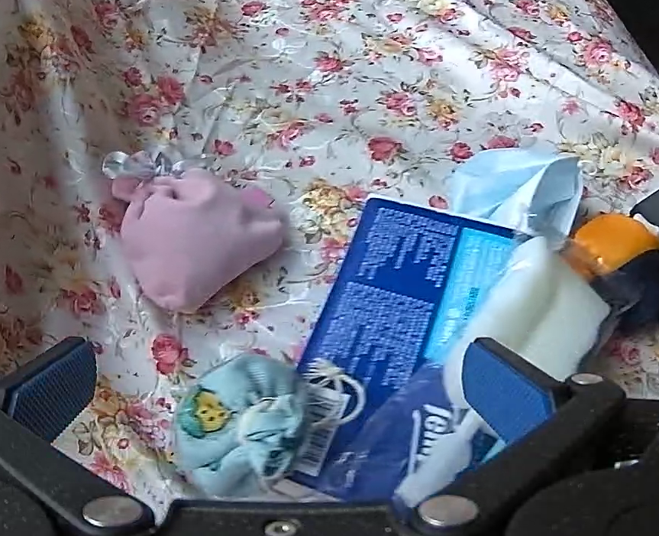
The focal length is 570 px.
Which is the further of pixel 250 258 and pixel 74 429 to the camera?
pixel 250 258

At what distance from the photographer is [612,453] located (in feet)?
0.280

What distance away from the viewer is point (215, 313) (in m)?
0.324

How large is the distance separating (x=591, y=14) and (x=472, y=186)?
0.941 ft

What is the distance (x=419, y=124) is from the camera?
390mm

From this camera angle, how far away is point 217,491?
0.202 meters

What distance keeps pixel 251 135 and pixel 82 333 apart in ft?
0.587

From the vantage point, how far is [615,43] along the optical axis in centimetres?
43.7

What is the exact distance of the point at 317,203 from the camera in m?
0.361

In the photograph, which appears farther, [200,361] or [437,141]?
[437,141]

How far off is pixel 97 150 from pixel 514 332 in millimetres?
267

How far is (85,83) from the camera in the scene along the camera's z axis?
0.334 m

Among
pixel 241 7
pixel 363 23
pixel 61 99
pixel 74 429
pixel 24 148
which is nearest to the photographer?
pixel 74 429

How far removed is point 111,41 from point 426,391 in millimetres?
336

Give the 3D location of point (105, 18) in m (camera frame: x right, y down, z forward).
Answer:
(-0.171, -0.190, 0.385)

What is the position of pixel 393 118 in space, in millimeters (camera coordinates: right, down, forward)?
(46, -105, 393)

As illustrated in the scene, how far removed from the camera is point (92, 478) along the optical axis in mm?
65

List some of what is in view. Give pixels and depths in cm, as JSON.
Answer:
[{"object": "white sponge", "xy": [546, 301], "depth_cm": 22.6}, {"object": "pink drawstring pouch", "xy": [198, 244], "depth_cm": 30.2}, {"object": "blue tissue pack", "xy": [393, 293], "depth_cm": 25.8}, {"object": "floral cloth", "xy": [340, 34], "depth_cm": 45.2}, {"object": "light blue pouch", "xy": [240, 423], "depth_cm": 19.5}]
